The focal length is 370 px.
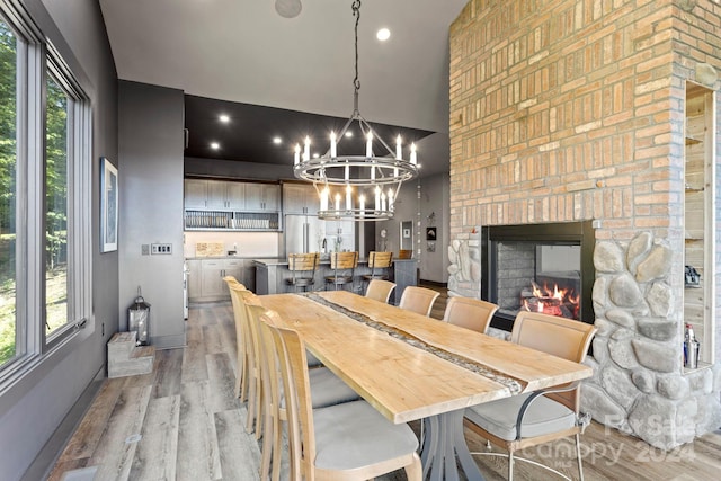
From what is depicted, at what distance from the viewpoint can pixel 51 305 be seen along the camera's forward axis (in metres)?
2.24

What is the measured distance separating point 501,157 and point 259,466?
2.97 meters

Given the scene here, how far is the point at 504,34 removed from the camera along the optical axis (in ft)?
10.9

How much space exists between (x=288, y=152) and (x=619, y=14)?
599cm

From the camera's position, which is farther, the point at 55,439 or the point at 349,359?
the point at 55,439

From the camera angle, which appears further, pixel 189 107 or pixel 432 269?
pixel 432 269

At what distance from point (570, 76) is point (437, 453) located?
2713 millimetres

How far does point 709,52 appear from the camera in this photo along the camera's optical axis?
7.86 feet

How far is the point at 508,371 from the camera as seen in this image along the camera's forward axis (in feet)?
4.73

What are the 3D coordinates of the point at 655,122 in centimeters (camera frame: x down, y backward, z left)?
(-71, -224, -178)

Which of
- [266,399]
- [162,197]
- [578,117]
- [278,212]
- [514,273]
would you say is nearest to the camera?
[266,399]

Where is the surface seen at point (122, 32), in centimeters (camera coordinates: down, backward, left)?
(-205, -366, 234)

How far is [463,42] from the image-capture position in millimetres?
3830

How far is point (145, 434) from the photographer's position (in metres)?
2.34

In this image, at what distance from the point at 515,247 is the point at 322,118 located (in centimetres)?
346

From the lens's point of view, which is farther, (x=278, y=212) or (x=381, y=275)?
(x=278, y=212)

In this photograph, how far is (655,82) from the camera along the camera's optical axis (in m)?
2.25

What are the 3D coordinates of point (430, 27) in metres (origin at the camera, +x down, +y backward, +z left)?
(-2.33, -4.08, -0.77)

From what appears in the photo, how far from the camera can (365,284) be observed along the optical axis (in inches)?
256

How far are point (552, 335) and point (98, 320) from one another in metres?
3.44

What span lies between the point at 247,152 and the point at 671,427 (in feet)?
24.2

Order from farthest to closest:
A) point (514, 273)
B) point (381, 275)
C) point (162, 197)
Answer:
point (381, 275), point (162, 197), point (514, 273)

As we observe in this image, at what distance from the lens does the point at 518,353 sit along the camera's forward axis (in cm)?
168
